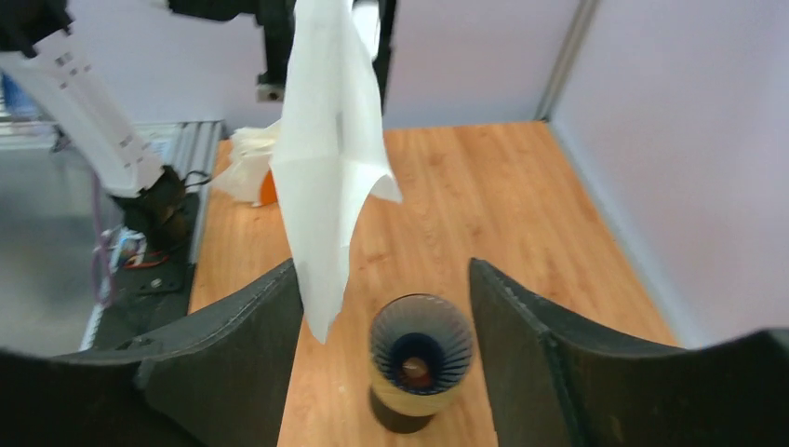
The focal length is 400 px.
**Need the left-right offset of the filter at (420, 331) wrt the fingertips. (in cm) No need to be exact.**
right by 4 centimetres

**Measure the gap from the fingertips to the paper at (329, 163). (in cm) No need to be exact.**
around 5 centimetres

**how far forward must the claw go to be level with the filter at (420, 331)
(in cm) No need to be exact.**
around 10 centimetres

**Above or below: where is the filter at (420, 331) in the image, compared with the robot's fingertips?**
below

